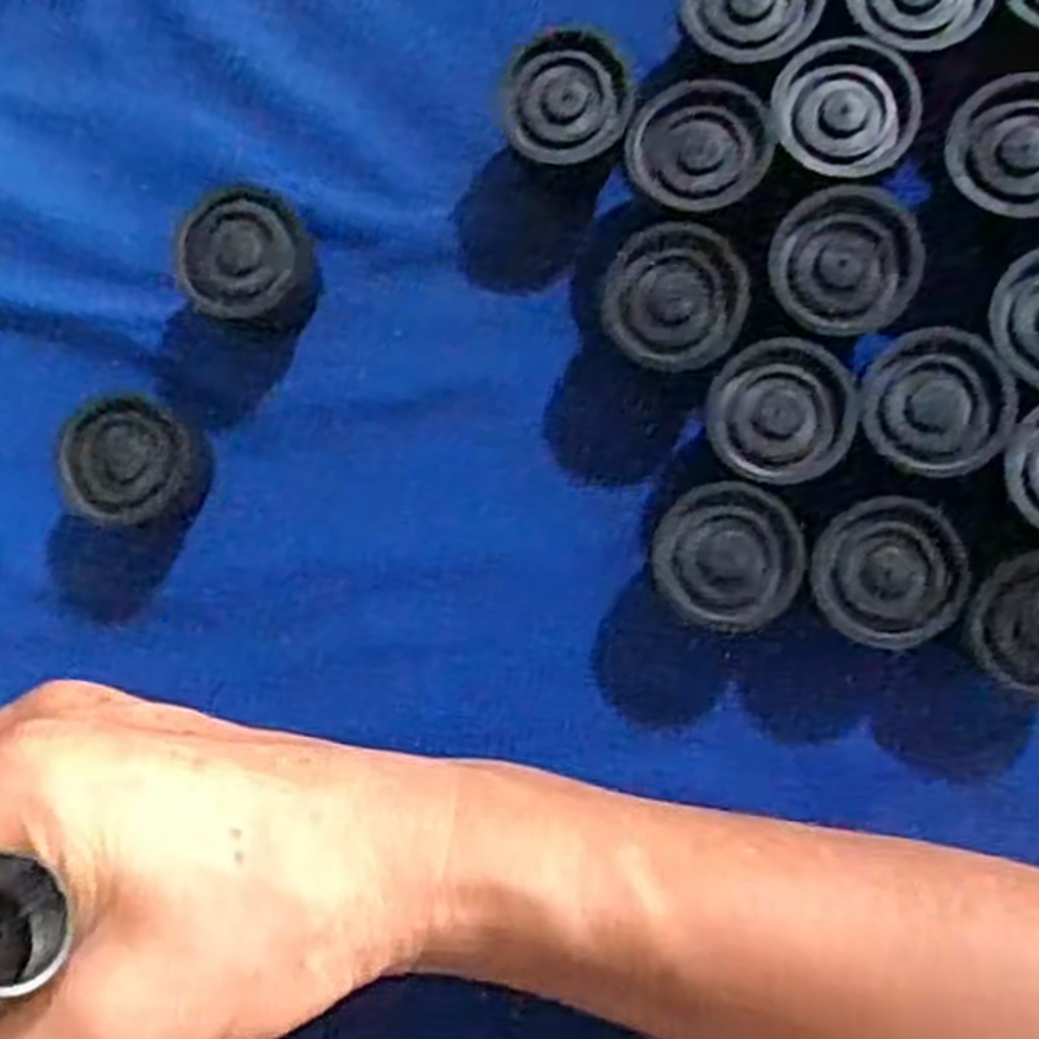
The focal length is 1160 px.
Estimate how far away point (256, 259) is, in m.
0.30
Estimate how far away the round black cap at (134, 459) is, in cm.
31.5
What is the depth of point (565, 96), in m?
0.29
